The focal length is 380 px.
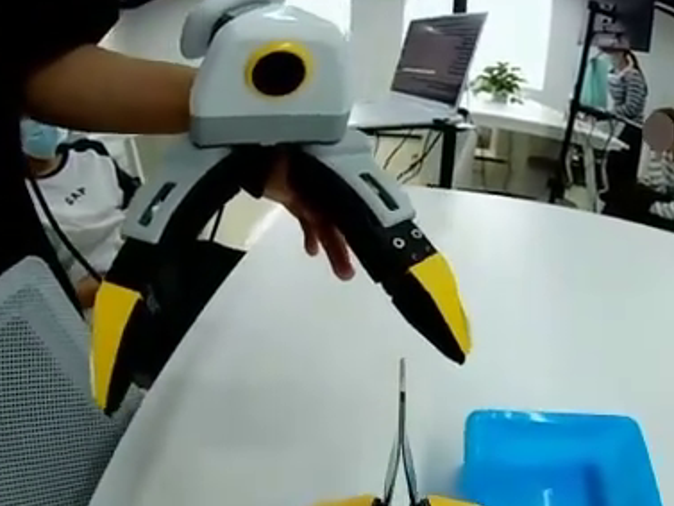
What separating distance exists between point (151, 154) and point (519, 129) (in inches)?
126.09

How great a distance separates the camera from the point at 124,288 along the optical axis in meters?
0.138

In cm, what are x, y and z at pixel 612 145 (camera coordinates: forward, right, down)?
(164.3, 146.6, -68.9)

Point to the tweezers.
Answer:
(399,430)

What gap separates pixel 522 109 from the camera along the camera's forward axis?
225.4 cm

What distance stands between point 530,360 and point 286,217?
41.0 centimetres

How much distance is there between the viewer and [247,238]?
218.9 cm

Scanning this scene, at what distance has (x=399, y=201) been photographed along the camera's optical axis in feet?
0.610

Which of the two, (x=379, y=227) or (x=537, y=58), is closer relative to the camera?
(x=379, y=227)

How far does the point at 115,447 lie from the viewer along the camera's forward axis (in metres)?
0.256

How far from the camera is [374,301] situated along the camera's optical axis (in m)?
0.384

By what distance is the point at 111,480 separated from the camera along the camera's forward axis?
0.211m

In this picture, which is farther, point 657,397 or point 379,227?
point 657,397

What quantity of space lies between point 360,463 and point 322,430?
0.039 metres

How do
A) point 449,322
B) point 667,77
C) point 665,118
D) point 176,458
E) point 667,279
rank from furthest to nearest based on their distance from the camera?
point 667,77
point 665,118
point 667,279
point 176,458
point 449,322

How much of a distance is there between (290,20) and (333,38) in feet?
0.067

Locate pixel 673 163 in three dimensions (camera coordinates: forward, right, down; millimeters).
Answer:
(1329, 1646, -577)

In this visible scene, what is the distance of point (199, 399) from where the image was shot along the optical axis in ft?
0.921
